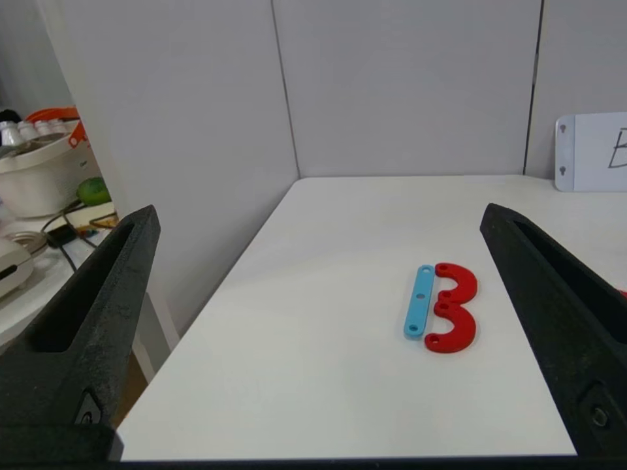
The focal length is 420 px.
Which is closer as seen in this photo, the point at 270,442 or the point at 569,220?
the point at 270,442

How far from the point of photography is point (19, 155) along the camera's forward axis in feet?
2.795

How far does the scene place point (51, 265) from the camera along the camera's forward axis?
71.1 cm

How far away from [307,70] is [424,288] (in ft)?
1.463

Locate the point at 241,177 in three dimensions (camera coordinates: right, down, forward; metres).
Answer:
(-0.114, -0.092, 0.666)

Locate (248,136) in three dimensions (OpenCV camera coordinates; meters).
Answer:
(-0.105, -0.159, 0.672)

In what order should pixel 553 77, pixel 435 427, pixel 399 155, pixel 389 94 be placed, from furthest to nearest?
pixel 399 155, pixel 389 94, pixel 553 77, pixel 435 427

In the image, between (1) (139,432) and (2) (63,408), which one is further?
(1) (139,432)

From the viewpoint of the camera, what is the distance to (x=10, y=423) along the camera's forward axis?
59 millimetres

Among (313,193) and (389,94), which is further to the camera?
(313,193)

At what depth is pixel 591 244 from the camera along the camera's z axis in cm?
52.4

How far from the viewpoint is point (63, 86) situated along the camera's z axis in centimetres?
192.1

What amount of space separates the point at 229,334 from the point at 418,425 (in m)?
0.224

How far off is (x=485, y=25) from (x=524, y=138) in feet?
0.611

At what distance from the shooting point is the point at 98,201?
0.906 m

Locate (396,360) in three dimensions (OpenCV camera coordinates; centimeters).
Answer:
(8.0, 12.2, 41.3)

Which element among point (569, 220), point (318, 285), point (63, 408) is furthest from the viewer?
point (569, 220)

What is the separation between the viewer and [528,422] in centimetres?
34.2

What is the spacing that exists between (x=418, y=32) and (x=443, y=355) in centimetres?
48.8

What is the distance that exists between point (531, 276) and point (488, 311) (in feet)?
1.245

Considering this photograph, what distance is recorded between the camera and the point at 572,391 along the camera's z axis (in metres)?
0.088

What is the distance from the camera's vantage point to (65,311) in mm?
81

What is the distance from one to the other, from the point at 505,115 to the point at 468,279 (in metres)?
0.326
